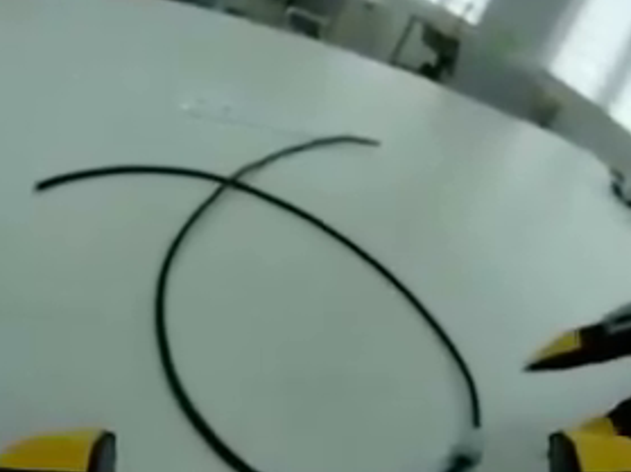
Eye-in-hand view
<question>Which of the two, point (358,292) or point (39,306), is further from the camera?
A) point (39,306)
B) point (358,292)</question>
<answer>B) point (358,292)</answer>
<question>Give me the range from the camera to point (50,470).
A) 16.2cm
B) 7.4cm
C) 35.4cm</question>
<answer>B) 7.4cm</answer>
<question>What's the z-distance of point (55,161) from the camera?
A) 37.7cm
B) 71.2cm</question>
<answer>A) 37.7cm</answer>
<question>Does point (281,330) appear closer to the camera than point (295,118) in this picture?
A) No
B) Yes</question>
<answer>B) Yes</answer>
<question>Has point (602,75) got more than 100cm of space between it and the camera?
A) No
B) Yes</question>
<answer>B) Yes</answer>
